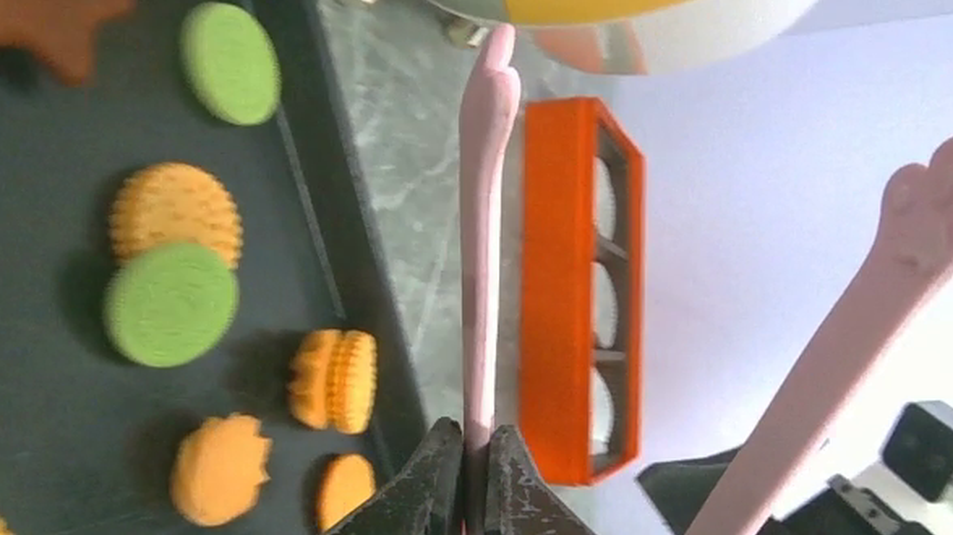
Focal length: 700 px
- Would the green round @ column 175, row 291 survive a crop that discards the right half of the image?
= yes
- Which way should the camera pan to bring the star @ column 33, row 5 to the middle of the frame: right or left?
= left
